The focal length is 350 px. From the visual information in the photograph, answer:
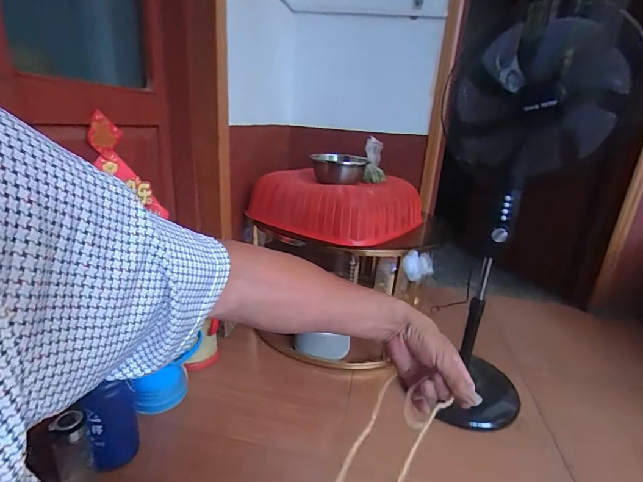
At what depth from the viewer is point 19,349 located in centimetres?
16.9

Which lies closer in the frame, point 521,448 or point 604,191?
point 521,448

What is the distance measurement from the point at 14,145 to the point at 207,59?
1015 millimetres

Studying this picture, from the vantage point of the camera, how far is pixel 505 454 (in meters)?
0.926

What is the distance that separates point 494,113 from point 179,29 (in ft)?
2.983

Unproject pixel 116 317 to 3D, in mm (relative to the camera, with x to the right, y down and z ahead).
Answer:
(-134, 50, 230)

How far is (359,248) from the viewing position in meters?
1.084

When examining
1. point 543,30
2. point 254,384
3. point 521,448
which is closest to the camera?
point 543,30

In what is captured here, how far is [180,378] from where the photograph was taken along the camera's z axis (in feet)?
3.351

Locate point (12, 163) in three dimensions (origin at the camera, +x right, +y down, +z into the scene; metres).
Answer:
(-0.145, -0.036, 0.164)

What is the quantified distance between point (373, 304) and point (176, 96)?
3.444 feet

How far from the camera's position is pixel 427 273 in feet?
3.791

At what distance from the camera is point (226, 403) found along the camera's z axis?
3.433 ft

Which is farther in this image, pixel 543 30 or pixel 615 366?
pixel 615 366

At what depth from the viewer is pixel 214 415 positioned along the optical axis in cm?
100.2

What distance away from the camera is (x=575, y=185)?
174.6 centimetres

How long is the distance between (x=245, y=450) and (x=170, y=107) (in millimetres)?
1070

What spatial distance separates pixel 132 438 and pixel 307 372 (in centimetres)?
53.7

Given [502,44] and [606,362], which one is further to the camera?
[606,362]

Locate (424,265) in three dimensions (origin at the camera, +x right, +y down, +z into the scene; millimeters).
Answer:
(338, 81, 1143)

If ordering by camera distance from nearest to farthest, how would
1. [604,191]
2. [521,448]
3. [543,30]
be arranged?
[543,30] → [521,448] → [604,191]

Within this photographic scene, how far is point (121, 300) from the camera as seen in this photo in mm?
230

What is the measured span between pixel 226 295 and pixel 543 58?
3.140ft
